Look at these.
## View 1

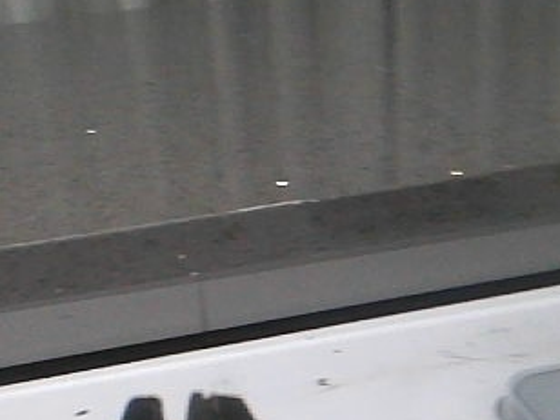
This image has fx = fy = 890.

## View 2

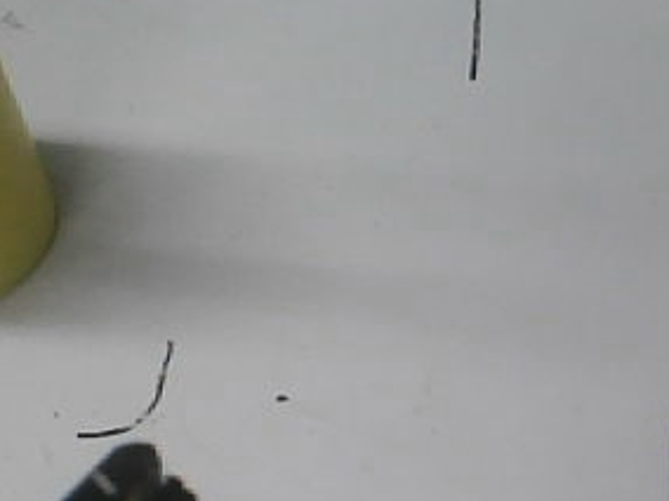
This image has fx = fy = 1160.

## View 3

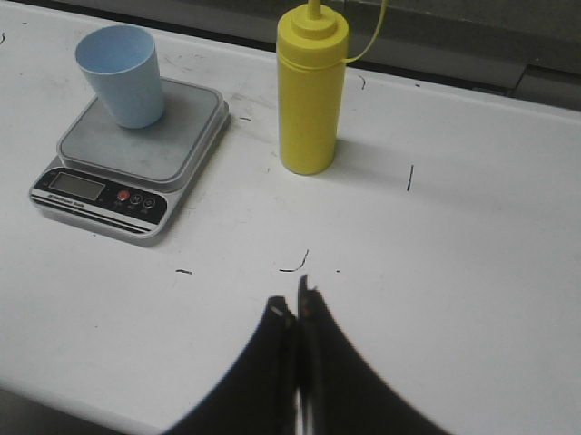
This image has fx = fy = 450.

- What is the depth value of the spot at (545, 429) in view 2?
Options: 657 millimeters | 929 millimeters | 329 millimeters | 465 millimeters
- 329 millimeters
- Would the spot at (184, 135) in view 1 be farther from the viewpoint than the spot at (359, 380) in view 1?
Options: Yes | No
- Yes
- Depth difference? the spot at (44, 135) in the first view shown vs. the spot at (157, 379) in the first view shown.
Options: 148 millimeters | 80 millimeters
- 148 millimeters
